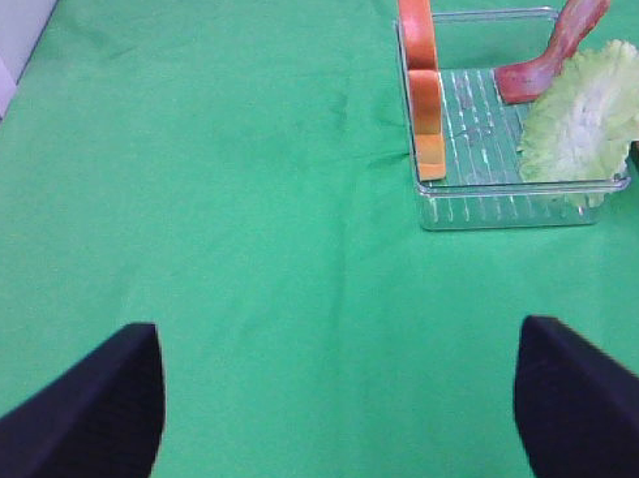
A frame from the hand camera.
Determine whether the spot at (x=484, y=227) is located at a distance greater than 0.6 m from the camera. no
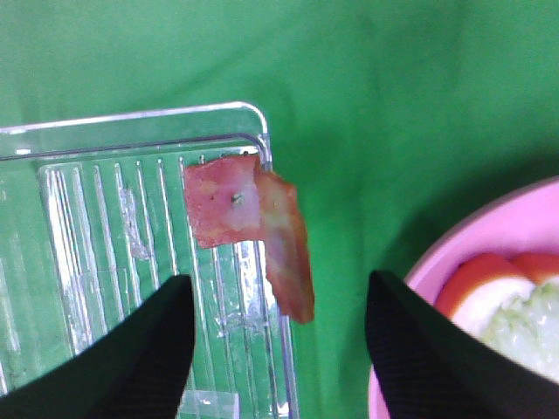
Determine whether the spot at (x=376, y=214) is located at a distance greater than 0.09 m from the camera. yes
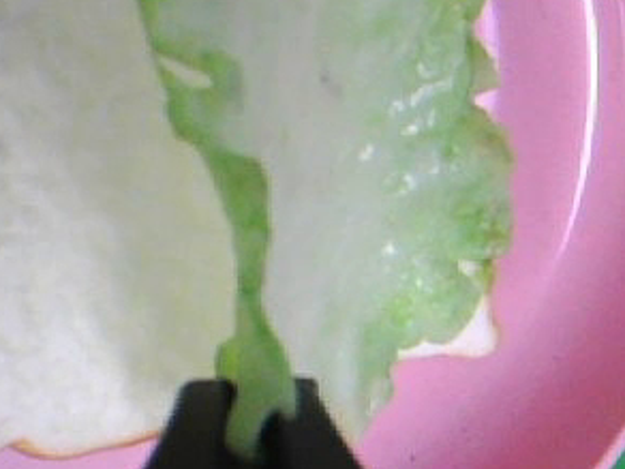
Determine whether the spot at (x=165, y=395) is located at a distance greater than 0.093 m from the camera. yes
